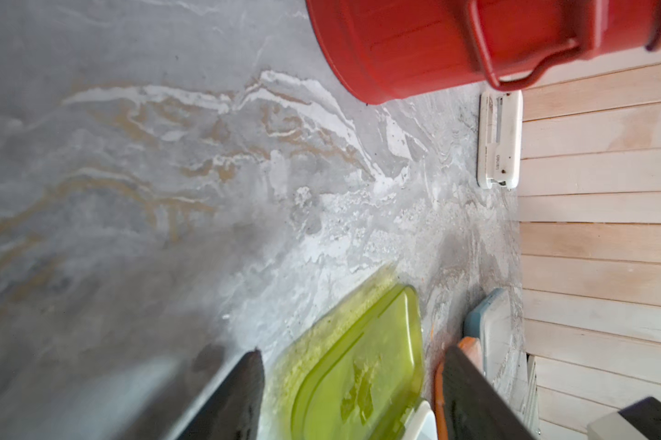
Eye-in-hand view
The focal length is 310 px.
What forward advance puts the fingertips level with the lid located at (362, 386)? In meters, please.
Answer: I'd say 0.033 meters.
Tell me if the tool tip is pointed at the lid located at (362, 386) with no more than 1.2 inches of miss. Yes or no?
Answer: no
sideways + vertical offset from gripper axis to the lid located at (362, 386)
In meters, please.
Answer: You'd move 0.005 meters to the right and 0.066 meters down.
